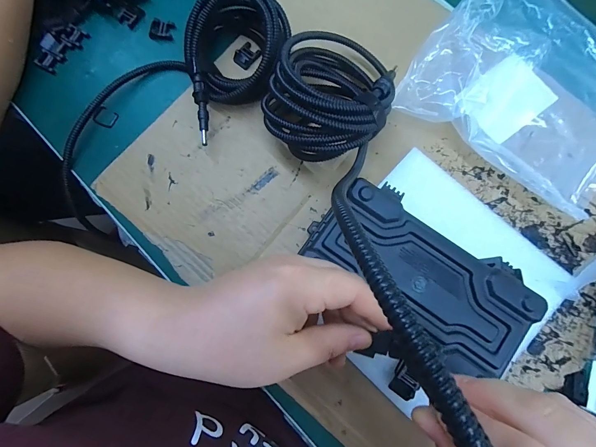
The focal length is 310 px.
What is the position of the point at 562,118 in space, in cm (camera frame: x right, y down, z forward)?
(28.1, -11.1, 33.4)

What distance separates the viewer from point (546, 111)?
1.101ft

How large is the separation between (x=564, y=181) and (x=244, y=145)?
0.328 m

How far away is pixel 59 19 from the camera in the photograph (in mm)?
361

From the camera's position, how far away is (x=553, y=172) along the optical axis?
1.048ft

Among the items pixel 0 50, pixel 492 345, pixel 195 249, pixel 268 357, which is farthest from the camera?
pixel 0 50

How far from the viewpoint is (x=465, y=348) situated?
0.216 metres

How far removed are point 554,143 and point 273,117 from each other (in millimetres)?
294

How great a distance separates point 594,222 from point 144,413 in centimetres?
43.1

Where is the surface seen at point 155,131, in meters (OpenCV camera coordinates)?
(-0.156, -0.102, 0.346)

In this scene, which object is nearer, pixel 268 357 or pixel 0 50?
pixel 268 357

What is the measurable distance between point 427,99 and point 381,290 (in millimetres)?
208

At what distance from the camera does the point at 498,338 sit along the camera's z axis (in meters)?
0.216

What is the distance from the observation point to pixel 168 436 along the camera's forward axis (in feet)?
0.635

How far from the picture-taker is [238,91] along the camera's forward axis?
0.320 metres

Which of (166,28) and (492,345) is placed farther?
(166,28)

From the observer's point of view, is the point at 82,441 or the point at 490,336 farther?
the point at 490,336

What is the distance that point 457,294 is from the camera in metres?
0.222

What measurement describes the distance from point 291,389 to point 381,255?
6.35 inches

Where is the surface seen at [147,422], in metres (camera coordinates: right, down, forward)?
(-0.093, 0.123, 0.195)

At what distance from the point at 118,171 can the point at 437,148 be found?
341mm

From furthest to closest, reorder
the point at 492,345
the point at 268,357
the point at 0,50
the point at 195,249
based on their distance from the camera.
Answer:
the point at 0,50 → the point at 195,249 → the point at 492,345 → the point at 268,357

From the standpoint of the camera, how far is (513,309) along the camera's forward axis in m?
0.218
